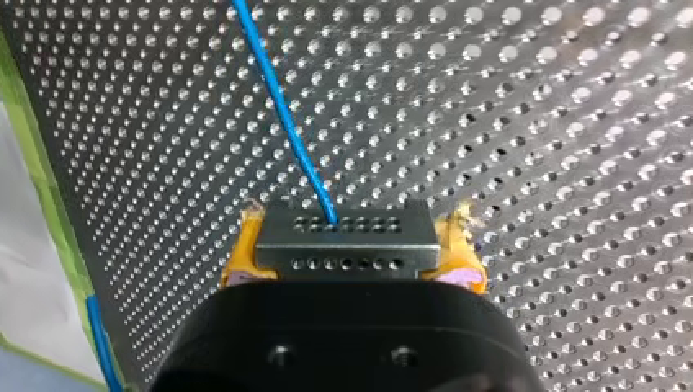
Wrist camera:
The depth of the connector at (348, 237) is 12 cm.
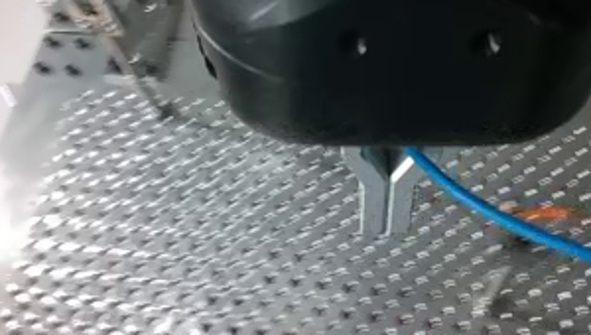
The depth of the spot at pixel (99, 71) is 56 cm.
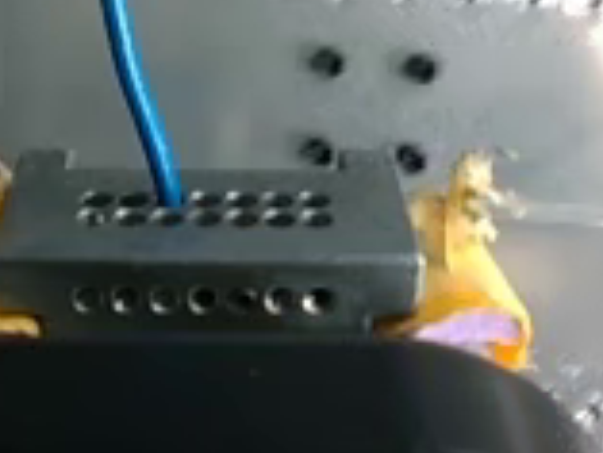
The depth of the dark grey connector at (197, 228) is 11 cm.
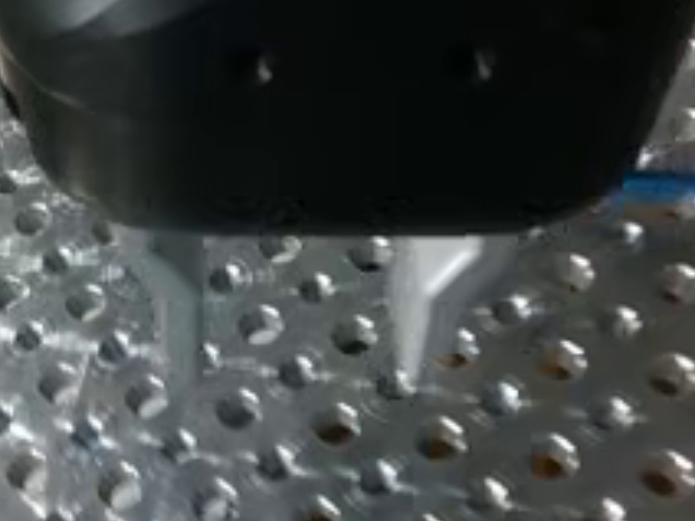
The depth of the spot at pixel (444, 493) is 19 cm.
